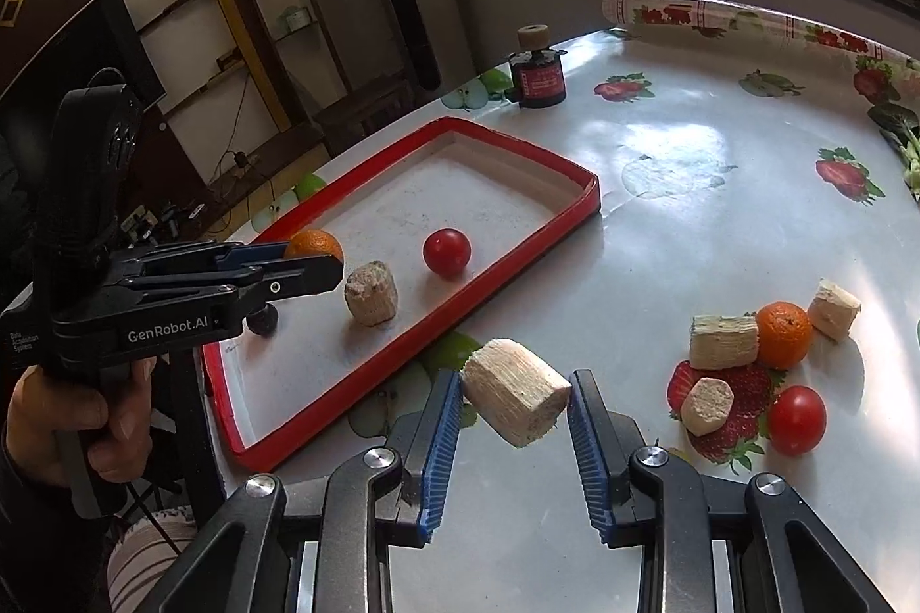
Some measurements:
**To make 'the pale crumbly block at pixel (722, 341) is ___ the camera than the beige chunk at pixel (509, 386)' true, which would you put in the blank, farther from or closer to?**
farther from

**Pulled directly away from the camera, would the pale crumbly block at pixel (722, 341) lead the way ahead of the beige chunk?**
yes

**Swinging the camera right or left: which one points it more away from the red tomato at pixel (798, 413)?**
left

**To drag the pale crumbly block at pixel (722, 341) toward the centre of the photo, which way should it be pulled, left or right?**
left

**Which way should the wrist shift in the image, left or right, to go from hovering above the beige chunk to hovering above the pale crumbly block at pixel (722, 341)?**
right

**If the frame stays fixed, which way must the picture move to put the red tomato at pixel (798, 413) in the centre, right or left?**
left

